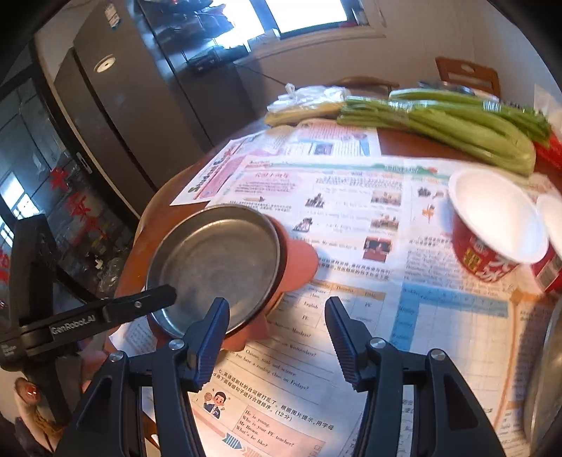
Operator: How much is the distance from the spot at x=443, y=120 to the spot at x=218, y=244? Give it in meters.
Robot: approx 0.37 meters
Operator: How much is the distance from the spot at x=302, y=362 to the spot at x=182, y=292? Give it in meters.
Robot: approx 0.12 meters
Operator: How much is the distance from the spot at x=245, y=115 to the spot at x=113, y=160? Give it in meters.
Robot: approx 0.87 meters
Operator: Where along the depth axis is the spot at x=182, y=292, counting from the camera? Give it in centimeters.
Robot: 19 centimeters or so.
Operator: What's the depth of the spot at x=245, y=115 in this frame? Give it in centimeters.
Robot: About 111 centimeters.
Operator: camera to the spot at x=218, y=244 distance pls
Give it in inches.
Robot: 8 inches or so.
